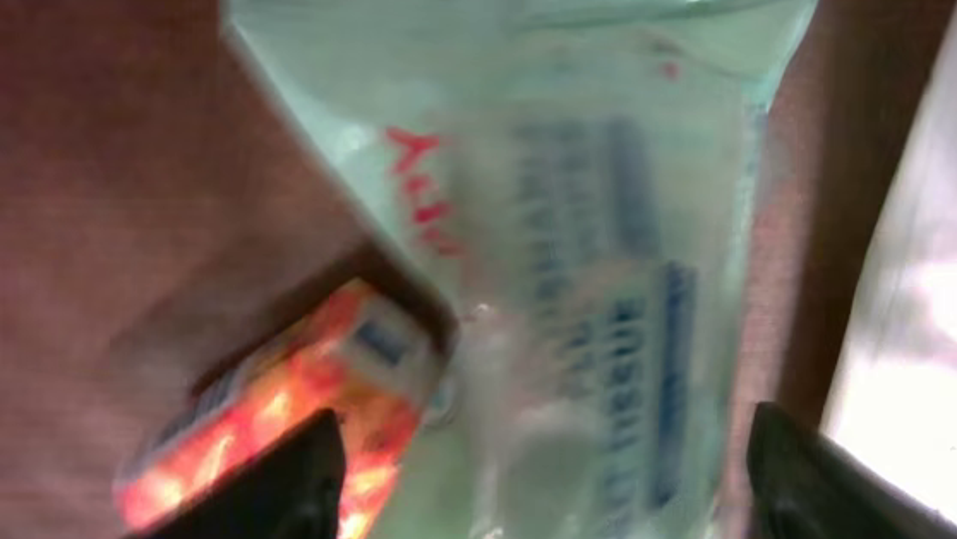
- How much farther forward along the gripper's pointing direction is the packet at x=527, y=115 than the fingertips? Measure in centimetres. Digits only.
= 2.9
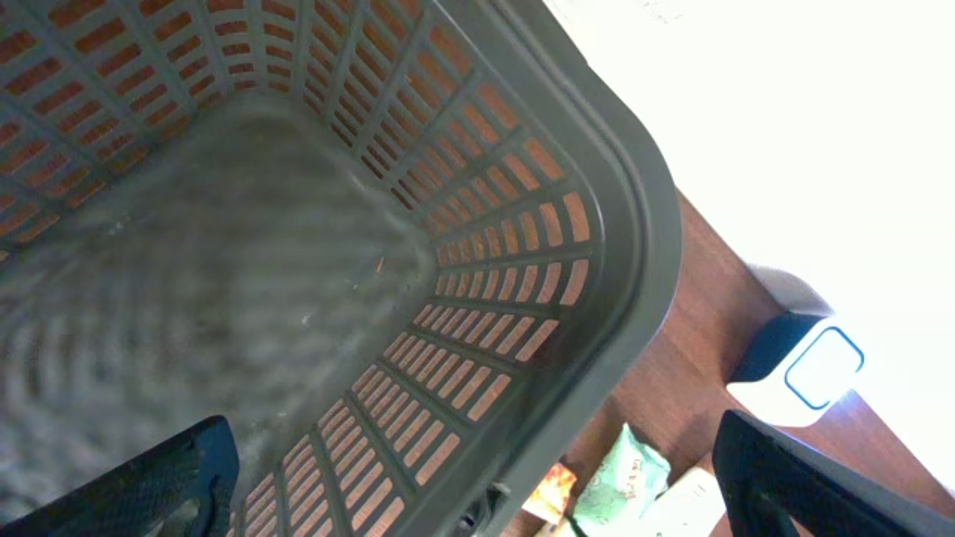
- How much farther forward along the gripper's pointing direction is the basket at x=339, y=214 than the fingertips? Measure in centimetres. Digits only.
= 32.5
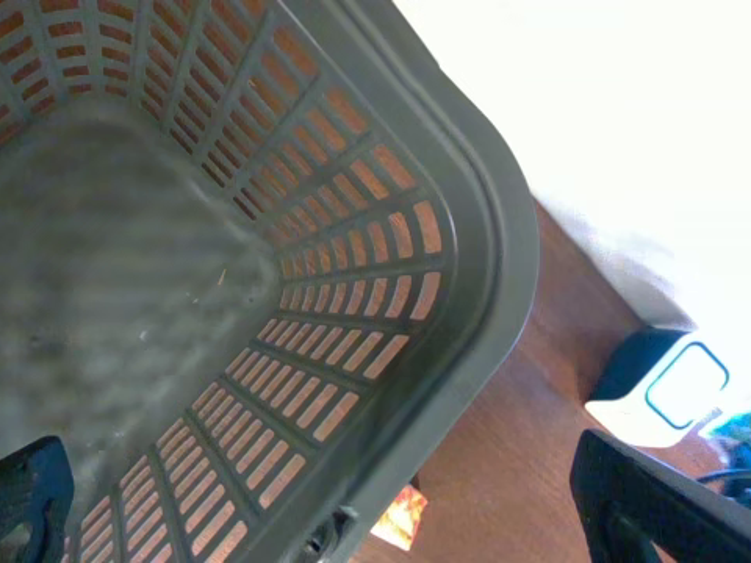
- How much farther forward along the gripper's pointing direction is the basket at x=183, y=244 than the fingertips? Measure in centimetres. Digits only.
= 31.8
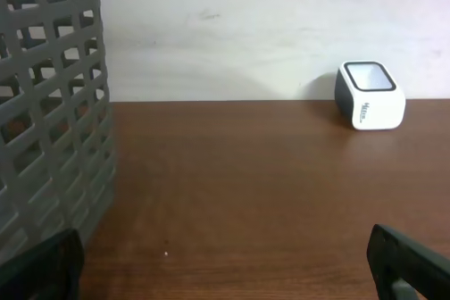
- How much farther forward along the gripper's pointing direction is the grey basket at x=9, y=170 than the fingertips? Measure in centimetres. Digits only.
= 7.2
